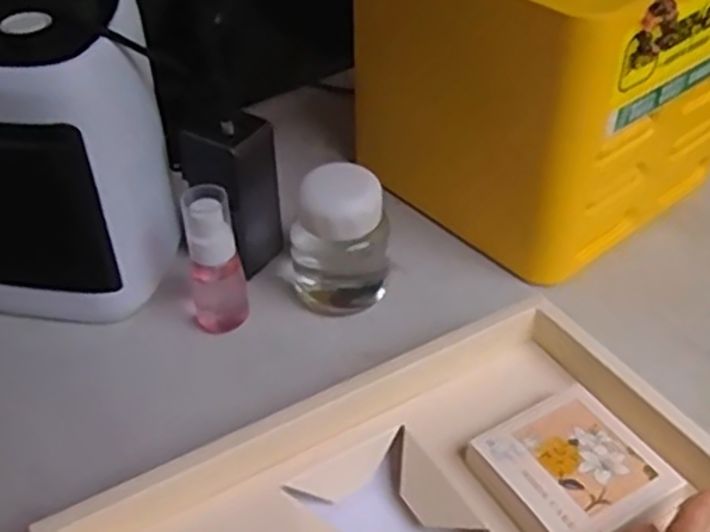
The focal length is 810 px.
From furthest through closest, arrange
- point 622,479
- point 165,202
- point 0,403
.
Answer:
point 165,202, point 0,403, point 622,479

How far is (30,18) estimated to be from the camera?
1.656 feet

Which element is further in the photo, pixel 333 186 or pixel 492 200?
pixel 492 200

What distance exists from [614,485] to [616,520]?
0.069 ft

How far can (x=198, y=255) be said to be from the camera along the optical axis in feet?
1.89

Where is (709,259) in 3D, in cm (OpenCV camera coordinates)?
(29.1, -0.6, 66.8)

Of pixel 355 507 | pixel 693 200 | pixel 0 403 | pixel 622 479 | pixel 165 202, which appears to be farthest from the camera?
pixel 693 200

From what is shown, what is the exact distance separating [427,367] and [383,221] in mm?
126

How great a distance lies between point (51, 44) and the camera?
488mm

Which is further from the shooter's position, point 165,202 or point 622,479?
point 165,202

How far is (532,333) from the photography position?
0.55m

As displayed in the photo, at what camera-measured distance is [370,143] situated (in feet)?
2.31

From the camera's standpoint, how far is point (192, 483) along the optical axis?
45.8cm

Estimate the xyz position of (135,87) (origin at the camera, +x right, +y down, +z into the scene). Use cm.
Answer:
(-15.1, -12.3, 54.6)

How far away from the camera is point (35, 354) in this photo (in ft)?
1.97

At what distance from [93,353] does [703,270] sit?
1.598 feet

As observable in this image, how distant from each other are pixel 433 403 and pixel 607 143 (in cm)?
22.5

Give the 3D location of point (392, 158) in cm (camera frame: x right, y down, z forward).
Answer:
(3.2, -9.3, 69.5)

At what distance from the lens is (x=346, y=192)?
571mm

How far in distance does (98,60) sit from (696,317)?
0.47 metres

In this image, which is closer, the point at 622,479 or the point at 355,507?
the point at 622,479

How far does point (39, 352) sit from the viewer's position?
60.3 cm

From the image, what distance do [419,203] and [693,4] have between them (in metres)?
0.26
